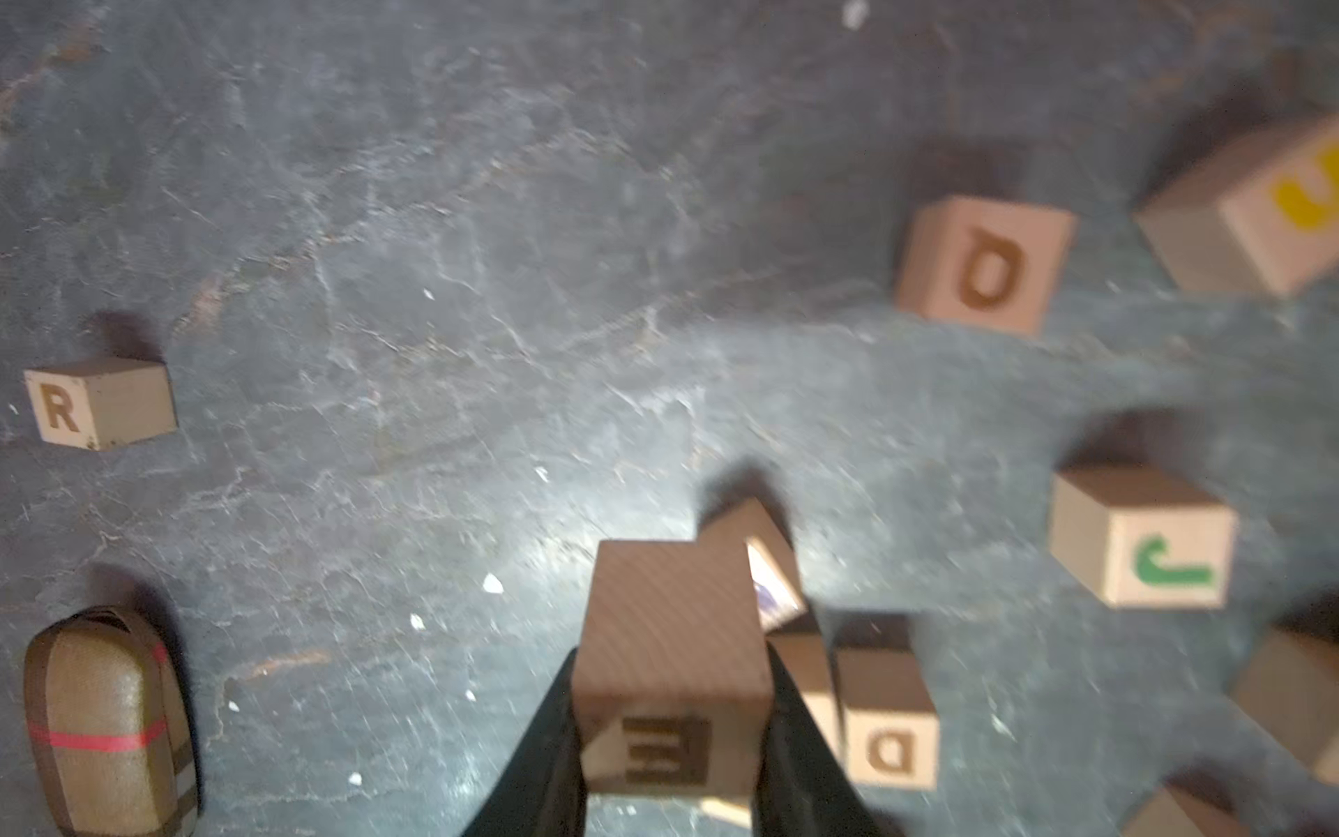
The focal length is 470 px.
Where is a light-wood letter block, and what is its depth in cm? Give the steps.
Position in the image: (671, 672)
Endpoints: (574, 668), (770, 668)
Apparent span = 770 - 574 = 196 px
True span ≈ 3.2 cm
Distance from the camera = focal length · true span / apparent span = 470 · 3.2 / 196 = 7.7 cm
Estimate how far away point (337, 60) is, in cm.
17.0
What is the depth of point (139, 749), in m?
0.244
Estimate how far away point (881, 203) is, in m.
0.152
